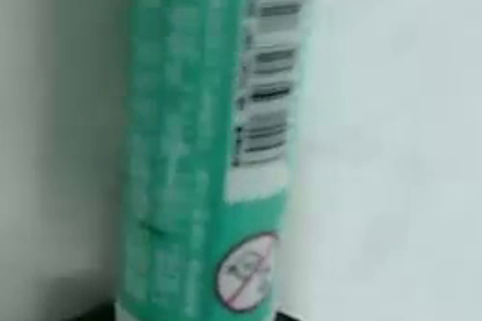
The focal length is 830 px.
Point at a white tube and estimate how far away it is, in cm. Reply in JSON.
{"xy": [192, 133], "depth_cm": 10.0}
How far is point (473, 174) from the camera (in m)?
0.136
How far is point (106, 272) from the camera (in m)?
0.135
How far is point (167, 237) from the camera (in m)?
0.107
